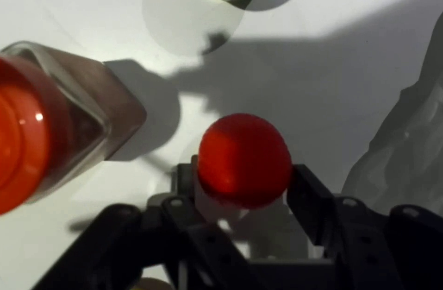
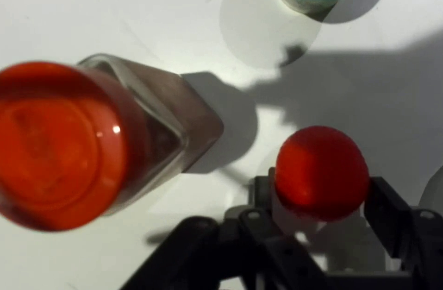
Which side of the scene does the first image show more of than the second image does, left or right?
Right
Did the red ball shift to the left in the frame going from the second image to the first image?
Yes
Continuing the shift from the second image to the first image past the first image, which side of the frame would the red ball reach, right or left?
Left
